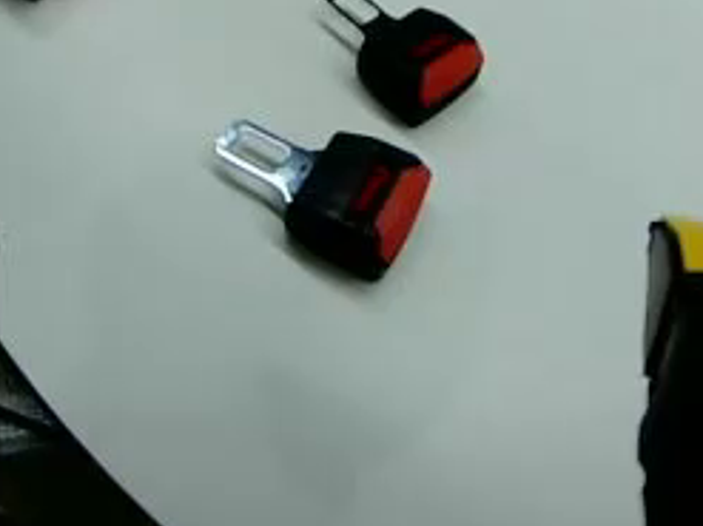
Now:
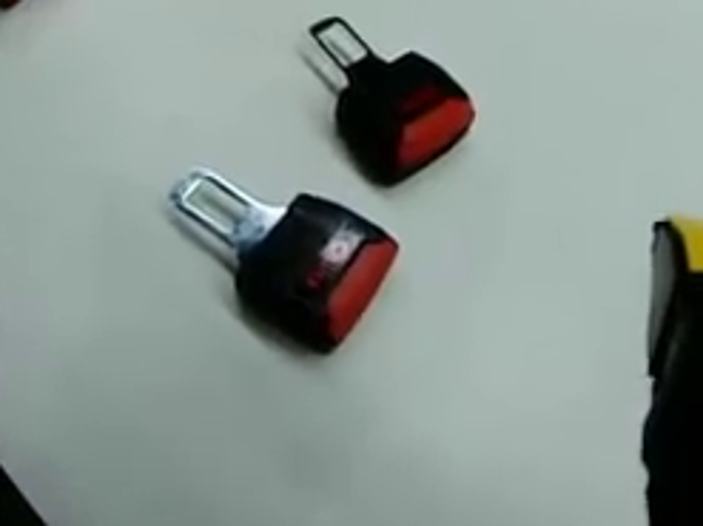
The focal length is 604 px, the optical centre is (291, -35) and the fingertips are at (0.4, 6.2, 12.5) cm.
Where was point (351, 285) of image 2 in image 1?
[394, 208]
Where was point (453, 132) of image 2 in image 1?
[468, 71]
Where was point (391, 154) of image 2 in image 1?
[413, 96]
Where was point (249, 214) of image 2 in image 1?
[290, 156]
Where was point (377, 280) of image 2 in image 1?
[416, 203]
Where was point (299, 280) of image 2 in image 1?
[347, 204]
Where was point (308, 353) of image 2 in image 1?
[357, 282]
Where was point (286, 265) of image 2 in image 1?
[332, 194]
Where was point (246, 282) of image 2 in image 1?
[293, 218]
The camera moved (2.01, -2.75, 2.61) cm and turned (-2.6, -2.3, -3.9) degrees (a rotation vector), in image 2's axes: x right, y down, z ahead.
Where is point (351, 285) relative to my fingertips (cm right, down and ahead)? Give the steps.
Same point in image 1: (394, 208)
Lens distortion: too large to triangulate
Estimated depth ≈ 19.0 cm
Right of the camera ≈ 2.1 cm
Down from the camera ≈ 11.3 cm
Offset = (right, down, depth) - fingertips = (2.1, 11.3, 19.0) - (0.4, 6.2, 12.5) = (1.7, 5.1, 6.5) cm
Between the fingers? no
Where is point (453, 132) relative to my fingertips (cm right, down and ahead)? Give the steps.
Same point in image 1: (468, 71)
Lens distortion: small
Corrected for the turn = (468, 71) rotated by (2.6, 2.3, 3.9) degrees = (486, 57)
Disparity in y = 57 - 132 = -75 px
Pixels from centre = 57 - (-35) = 92 px
Depth = (focal length * move down - pixels from centre * move ahead) / disparity = (604 * (-2.75) - 92 * 2.61) / (-75) = (-1661 - 240.12) / (-75) = -1901.12 / (-75) = 25.3 cm
Right of the camera ≈ 7.2 cm
Down from the camera ≈ 7.4 cm
Offset = (right, down, depth) - fingertips = (7.2, 7.4, 25.3) - (0.4, 6.2, 12.5) = (6.8, 1.2, 12.8) cm
Between the fingers? no
